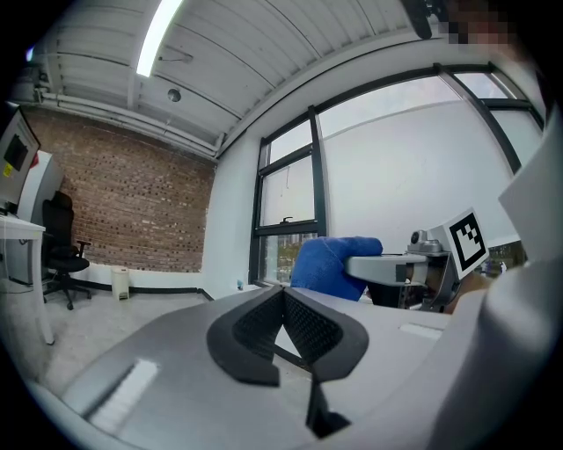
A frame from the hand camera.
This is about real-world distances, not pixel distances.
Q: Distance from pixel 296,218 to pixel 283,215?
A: 0.6 ft
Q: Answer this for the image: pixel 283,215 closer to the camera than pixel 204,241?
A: Yes
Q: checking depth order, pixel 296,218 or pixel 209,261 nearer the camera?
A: Pixel 296,218
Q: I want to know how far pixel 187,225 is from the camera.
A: 6.6 ft
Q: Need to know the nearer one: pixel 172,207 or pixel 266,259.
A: Pixel 266,259
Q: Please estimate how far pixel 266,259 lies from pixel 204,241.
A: 4.4 ft
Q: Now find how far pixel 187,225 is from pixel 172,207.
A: 1.3 ft
